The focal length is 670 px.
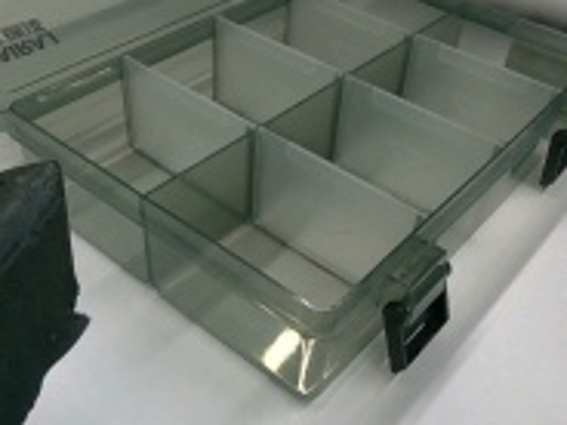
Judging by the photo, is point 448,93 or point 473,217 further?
point 448,93

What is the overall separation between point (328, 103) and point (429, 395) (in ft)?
0.357

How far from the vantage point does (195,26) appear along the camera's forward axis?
0.263 m

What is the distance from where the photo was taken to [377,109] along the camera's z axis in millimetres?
240

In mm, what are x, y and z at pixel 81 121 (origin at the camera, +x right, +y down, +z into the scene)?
(-71, -32, 236)

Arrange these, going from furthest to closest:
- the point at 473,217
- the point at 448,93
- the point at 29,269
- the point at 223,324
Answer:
the point at 448,93 > the point at 473,217 > the point at 223,324 > the point at 29,269

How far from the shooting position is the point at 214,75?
0.282 metres

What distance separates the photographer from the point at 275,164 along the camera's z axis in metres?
0.214

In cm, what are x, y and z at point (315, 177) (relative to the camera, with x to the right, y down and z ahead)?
(1.0, -1.1, 20.6)

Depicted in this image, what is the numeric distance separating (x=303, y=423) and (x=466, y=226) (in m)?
0.089

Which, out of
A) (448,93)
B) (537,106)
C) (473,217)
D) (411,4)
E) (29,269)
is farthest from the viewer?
(411,4)

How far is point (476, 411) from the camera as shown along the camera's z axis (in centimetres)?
18.7

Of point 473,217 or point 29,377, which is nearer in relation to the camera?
point 29,377

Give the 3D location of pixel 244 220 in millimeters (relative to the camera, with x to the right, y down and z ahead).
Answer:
(-13, 3, 233)

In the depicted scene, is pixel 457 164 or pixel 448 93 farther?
pixel 448 93

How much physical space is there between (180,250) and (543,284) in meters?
0.127

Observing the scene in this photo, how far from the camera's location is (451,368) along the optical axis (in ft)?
0.648

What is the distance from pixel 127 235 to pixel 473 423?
11.3 cm

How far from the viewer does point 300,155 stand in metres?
0.205

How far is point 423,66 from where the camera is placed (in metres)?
0.272

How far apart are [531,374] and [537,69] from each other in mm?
148

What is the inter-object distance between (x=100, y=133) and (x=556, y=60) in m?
0.190

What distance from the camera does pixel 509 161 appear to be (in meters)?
0.222
